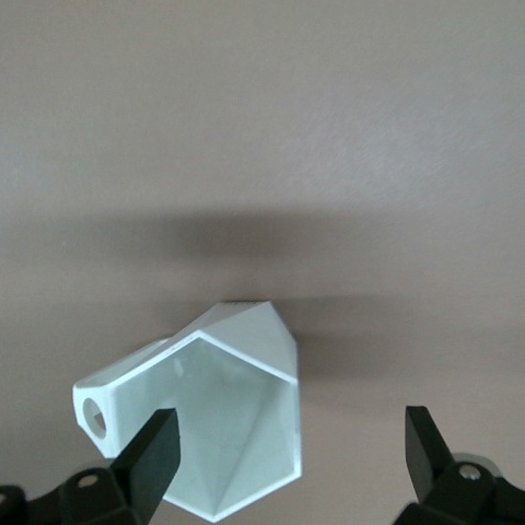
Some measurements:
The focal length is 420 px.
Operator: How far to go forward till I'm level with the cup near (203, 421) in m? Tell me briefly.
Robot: About 0.061 m, forward only.
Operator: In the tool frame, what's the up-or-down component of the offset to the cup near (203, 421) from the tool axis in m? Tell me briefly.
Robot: Moving 0.033 m down aligns it.
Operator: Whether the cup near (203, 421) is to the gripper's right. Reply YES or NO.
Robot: NO
